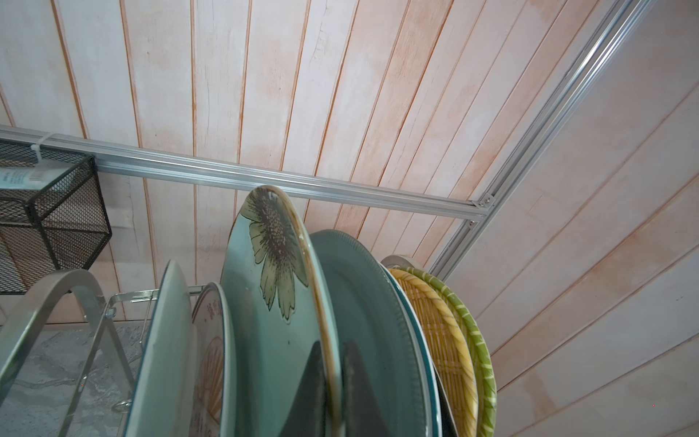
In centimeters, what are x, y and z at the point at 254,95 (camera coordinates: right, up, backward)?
(-13.1, 18.0, -39.4)

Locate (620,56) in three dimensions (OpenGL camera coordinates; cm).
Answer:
(48.8, 25.2, -41.7)

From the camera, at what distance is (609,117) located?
1.413 ft

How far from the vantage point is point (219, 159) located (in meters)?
0.43

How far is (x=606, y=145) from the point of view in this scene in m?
0.43

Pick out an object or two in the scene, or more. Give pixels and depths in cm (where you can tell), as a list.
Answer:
- grey-blue ribbed plate (370,303)
- painted sunflower (268,296): 14.8 cm
- green striped woven plate (478,359): 19.5 cm
- woven yellow plate (435,321): 21.6 cm

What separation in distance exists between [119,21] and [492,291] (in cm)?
84.0

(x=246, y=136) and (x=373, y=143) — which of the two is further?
(x=373, y=143)

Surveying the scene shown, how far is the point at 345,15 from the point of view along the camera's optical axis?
0.36 m

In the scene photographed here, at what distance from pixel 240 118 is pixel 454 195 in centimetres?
47.8

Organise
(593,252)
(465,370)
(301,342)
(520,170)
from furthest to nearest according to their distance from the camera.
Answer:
(520,170) > (593,252) > (465,370) > (301,342)

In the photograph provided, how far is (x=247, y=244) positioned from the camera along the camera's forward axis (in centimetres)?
17.9

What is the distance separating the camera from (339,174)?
0.49 m

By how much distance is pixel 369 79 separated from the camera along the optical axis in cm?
41.1

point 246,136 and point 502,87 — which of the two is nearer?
point 246,136

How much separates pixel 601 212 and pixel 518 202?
14.1cm

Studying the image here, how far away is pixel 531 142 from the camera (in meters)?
0.51

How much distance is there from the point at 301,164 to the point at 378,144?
153 mm
